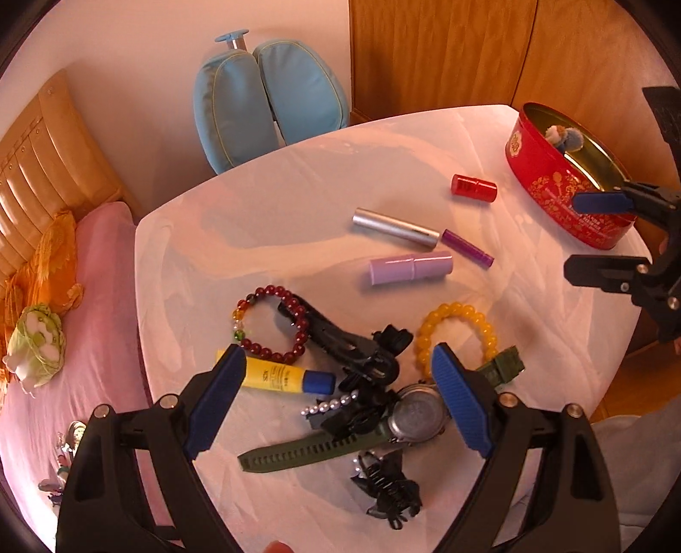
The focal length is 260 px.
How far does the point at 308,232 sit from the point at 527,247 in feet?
0.812

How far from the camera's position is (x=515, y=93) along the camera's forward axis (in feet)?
1.376

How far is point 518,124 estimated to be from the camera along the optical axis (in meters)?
0.273

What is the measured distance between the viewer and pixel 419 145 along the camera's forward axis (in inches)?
13.00

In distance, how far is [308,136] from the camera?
70.7cm

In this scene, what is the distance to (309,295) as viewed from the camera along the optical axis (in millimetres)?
228

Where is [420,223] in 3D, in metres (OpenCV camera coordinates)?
(0.083, -0.055, 0.262)

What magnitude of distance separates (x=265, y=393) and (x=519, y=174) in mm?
411

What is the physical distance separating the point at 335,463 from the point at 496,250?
25.2 cm

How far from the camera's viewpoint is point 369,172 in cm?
30.1

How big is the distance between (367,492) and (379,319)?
13.7cm

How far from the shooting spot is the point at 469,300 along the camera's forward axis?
21.9 centimetres

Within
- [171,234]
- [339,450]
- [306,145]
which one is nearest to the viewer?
[339,450]

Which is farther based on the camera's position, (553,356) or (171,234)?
(171,234)

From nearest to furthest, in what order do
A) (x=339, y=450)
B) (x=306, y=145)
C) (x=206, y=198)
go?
(x=339, y=450) < (x=206, y=198) < (x=306, y=145)

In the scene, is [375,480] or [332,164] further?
[332,164]

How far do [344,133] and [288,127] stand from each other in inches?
16.47

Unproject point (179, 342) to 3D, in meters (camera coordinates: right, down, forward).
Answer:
(-0.151, 0.062, 0.209)

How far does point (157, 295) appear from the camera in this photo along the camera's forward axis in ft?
0.763

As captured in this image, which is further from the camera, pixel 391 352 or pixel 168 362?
pixel 168 362

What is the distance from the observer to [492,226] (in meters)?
0.259

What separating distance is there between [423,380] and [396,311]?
6.2cm

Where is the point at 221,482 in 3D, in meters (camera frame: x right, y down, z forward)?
(-0.098, 0.169, 0.149)
